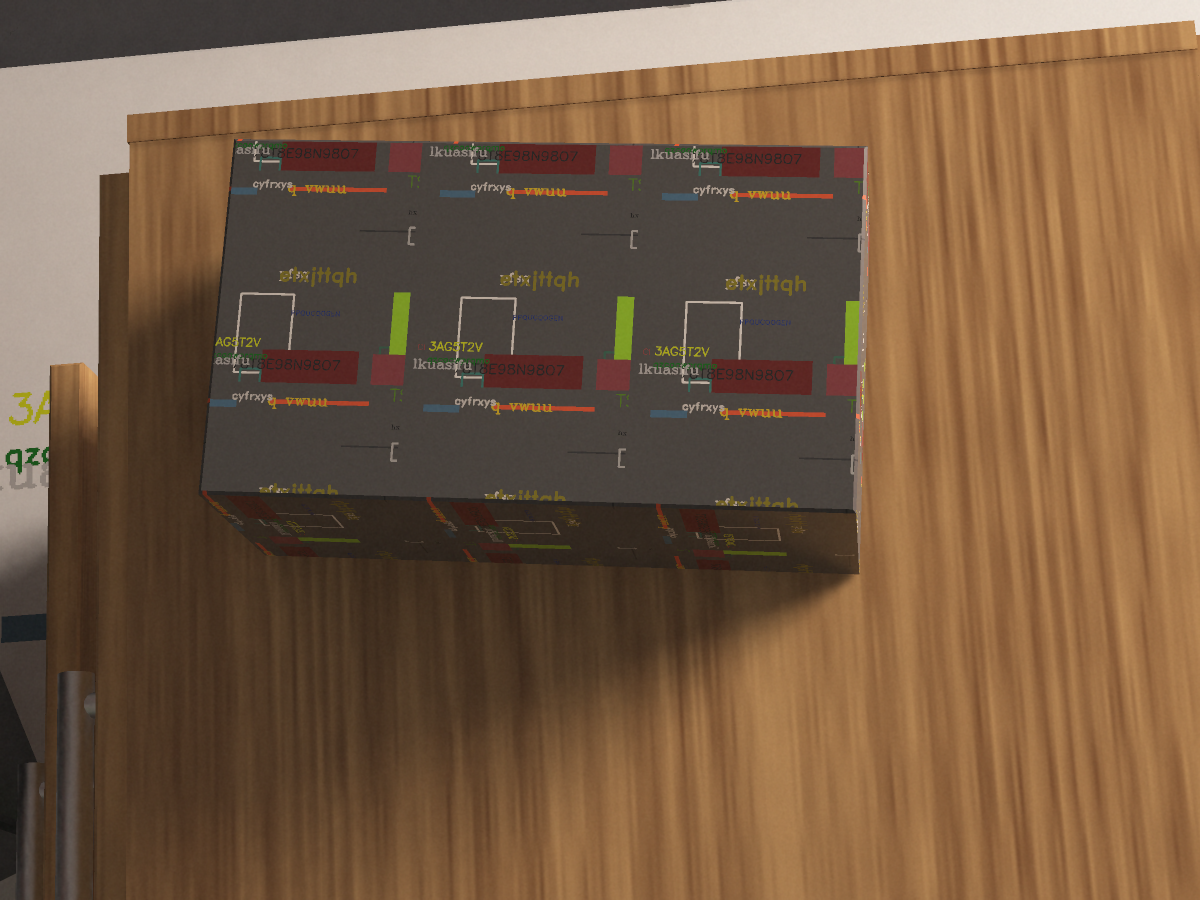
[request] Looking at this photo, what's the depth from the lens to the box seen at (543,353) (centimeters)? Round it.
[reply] 59 centimeters.
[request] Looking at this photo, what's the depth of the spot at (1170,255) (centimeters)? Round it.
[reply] 65 centimeters.
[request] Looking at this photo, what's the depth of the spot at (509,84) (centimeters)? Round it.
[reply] 69 centimeters.
